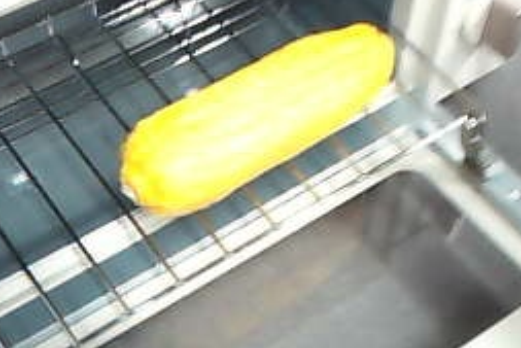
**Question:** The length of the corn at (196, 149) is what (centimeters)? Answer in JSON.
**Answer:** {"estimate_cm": 12.8}

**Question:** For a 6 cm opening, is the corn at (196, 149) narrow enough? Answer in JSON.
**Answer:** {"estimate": true}

